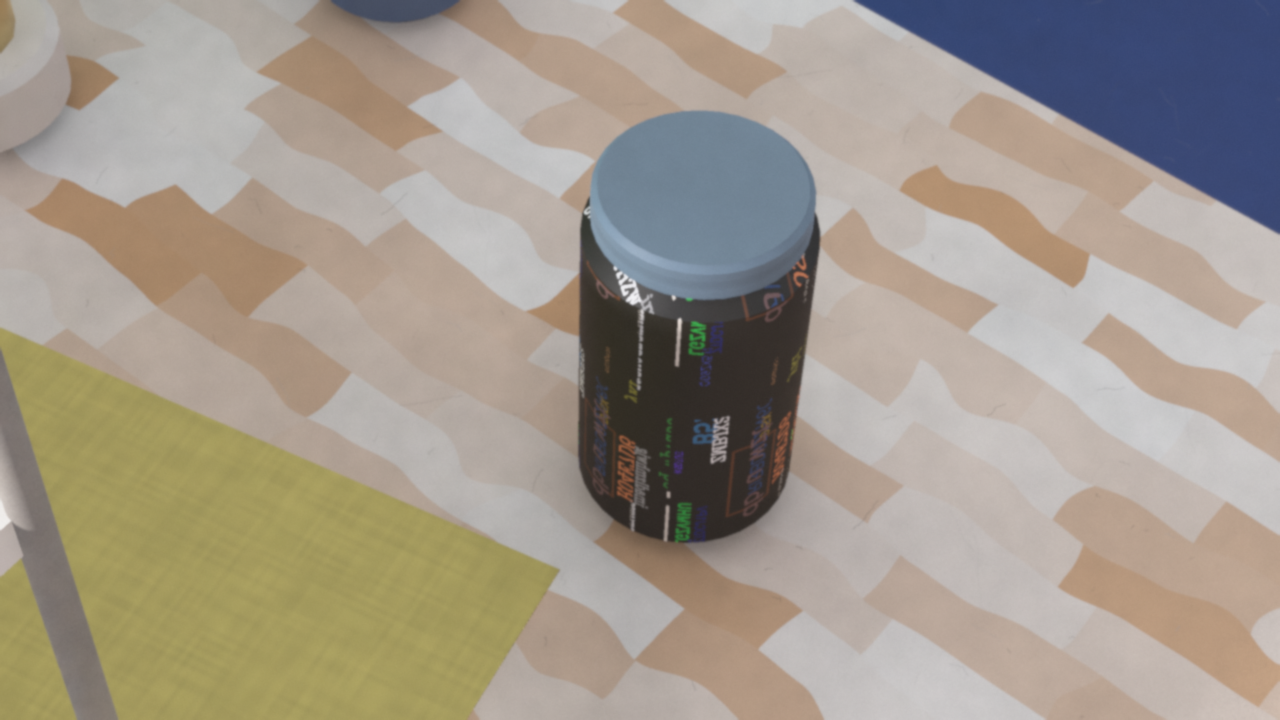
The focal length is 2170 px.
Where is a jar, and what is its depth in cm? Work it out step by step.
Position in the image: (693, 322)
Opposite edges: (579, 324), (808, 328)
Span in the image = √((808 − 579)² + (328 − 324)²) = 229 px
True span ≈ 7.1 cm
Depth = focal length × true span / span in the image = 2170 × 7.1 / 229 = 67.3 cm
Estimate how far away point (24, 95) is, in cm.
82.7
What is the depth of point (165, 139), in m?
0.850
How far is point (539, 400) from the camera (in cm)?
77.3
